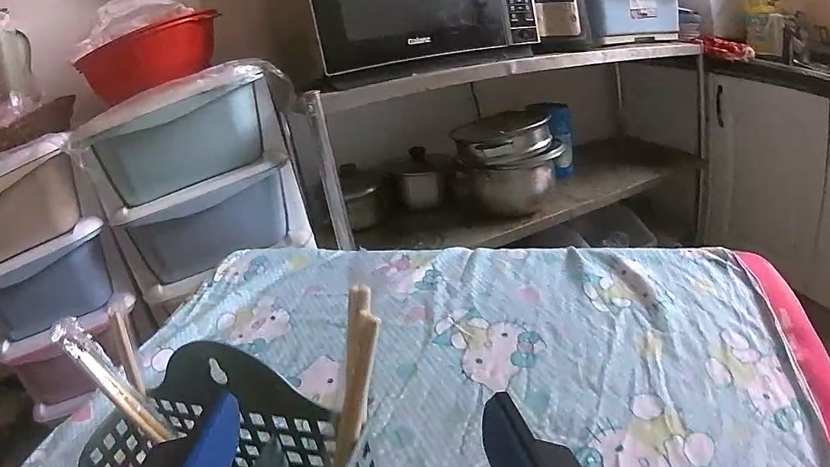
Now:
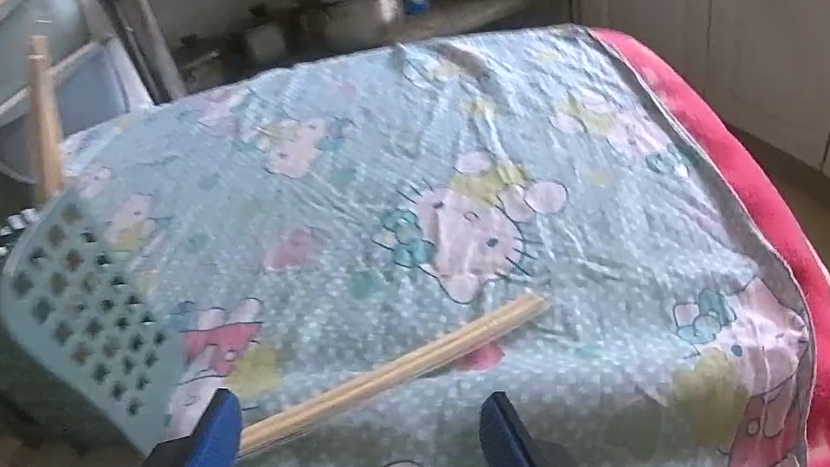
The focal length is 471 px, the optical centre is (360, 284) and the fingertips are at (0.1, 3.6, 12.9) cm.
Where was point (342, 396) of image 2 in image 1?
out of view
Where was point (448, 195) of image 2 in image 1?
[627, 439]
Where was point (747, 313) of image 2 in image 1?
out of view
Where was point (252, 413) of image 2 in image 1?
out of view
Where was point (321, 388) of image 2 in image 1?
out of view
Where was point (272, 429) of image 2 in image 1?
out of view
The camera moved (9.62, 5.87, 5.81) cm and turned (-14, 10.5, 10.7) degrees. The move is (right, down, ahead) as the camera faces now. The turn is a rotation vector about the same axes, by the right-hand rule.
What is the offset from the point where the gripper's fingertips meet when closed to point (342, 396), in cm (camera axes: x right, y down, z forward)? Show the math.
Same point in image 1: out of view, so can't triangulate
Depth ≈ 19.5 cm
Right of the camera = (x - centre x) * depth / focal length = (342 - 360) * 19.5 / 471 = -0.7 cm
Down from the camera = (y - centre y) * depth / focal length = (396 - 284) * 19.5 / 471 = 4.6 cm
Offset = (right, down, depth) - fingertips = (-0.7, 4.6, 19.5) - (0.1, 3.6, 12.9) = (-0.8, 1.0, 6.6) cm
Between the fingers? no
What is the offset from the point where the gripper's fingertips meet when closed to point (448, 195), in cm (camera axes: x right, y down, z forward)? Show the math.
Same point in image 1: (627, 439)
Lens distortion: too large to triangulate
Depth ≈ 28.4 cm
Right of the camera ≈ 5.5 cm
Down from the camera ≈ -5.5 cm
Offset = (right, down, depth) - fingertips = (5.5, -5.5, 28.4) - (0.1, 3.6, 12.9) = (5.4, -9.1, 15.5) cm
Between the fingers? no
